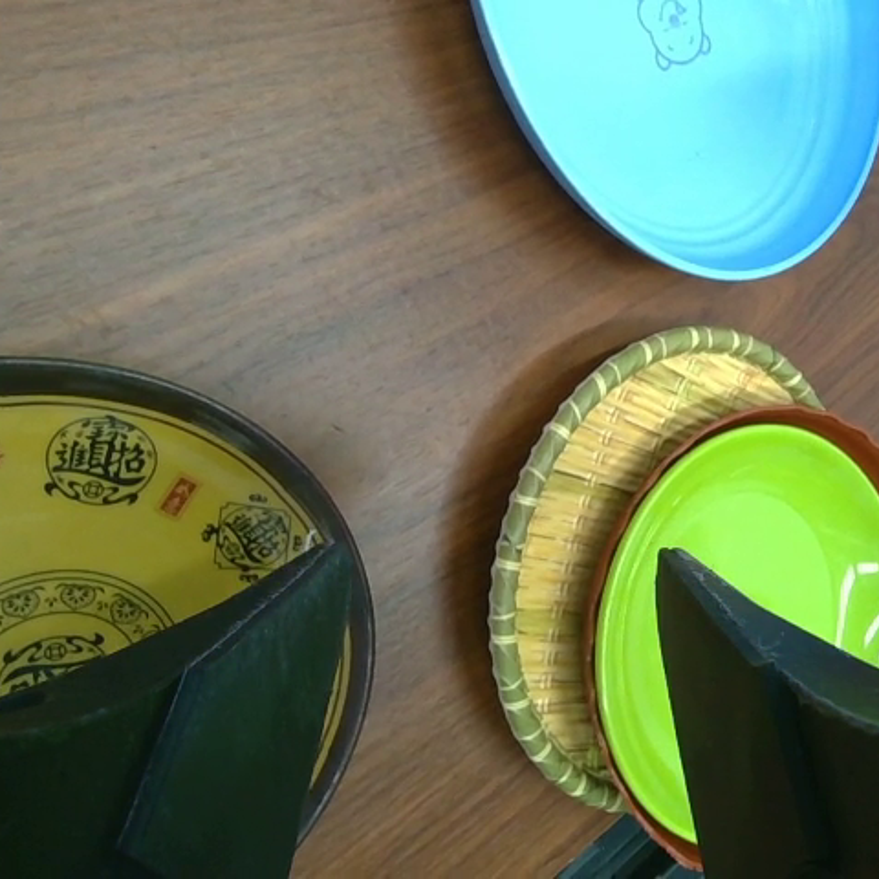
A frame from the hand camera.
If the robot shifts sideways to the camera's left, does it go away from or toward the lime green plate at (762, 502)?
Away from
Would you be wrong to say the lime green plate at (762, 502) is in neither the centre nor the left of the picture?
No
